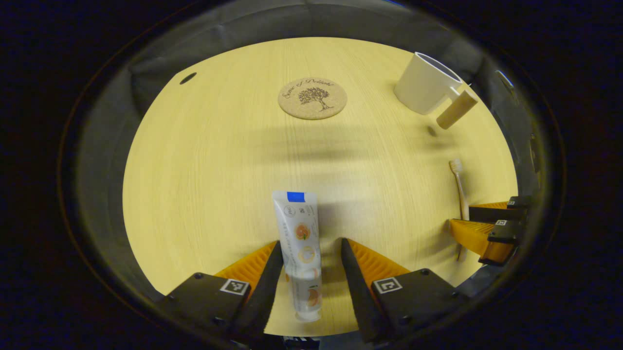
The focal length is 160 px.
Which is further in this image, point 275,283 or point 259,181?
point 259,181

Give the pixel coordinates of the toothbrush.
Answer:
(460, 184)

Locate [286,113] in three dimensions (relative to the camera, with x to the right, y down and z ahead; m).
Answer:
(-0.030, -0.092, 0.173)

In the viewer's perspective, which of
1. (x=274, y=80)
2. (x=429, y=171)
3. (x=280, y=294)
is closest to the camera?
(x=280, y=294)

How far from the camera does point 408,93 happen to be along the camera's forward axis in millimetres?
165

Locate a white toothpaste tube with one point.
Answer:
[300,233]

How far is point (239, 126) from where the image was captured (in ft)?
0.56

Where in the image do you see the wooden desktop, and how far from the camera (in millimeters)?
(204, 170), 156 millimeters

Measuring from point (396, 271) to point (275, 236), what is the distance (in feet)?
0.38

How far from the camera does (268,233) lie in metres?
0.14

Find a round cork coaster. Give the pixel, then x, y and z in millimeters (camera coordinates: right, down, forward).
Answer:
(312, 98), at (2, -118, 176)

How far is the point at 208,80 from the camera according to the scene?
20.1 centimetres

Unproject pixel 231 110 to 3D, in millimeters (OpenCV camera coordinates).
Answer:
(-111, -110, 177)

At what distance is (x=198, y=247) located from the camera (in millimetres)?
134

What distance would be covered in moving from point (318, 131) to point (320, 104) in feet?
0.15

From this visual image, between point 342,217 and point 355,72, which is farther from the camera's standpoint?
point 355,72

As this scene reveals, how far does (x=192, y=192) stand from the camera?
150 millimetres

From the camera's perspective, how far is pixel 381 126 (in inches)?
6.69

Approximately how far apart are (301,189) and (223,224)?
96mm

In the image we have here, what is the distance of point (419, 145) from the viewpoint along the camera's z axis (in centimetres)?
16.6

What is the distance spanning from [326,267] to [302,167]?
119mm
